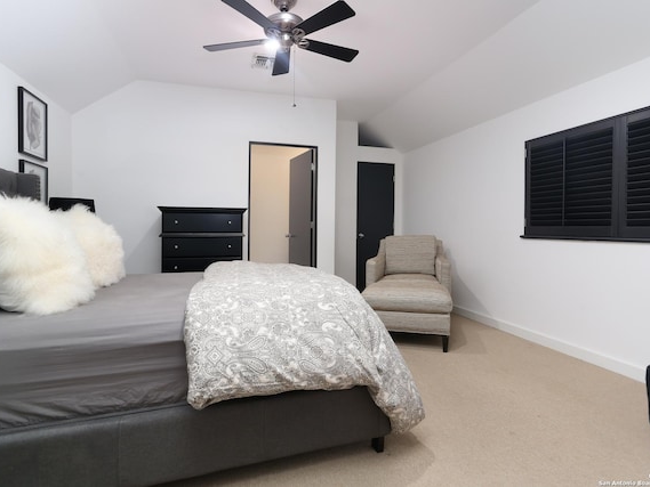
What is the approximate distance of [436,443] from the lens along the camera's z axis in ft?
5.50

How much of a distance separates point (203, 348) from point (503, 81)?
10.9 feet

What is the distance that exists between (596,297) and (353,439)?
2.31m

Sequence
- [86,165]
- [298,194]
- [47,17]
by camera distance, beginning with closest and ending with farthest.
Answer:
1. [47,17]
2. [86,165]
3. [298,194]

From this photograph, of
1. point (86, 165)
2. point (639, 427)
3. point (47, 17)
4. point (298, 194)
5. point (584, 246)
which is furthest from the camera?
point (298, 194)

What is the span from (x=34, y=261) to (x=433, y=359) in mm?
2552

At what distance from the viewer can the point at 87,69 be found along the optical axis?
3.08m

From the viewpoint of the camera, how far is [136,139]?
3814mm

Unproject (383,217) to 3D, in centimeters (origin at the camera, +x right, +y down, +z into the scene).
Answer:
(88, -40, 534)

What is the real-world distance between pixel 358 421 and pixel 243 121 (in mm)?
3548

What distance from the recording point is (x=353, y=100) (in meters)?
4.31

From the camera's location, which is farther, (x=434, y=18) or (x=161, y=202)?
(x=161, y=202)

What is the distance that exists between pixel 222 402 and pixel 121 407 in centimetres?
33

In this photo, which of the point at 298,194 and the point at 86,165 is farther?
the point at 298,194

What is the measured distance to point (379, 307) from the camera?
305 cm

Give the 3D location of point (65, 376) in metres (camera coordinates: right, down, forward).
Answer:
(-0.85, 0.44, 1.18)

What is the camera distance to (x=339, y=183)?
5.05 m

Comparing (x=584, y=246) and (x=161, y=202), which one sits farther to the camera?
(x=161, y=202)

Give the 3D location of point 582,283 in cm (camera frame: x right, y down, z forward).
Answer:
(203, 32, 277)

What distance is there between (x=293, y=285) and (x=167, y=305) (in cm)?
54

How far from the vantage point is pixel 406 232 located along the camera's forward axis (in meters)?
5.35

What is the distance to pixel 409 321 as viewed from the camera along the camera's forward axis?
9.87 feet

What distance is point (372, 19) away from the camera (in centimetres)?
259
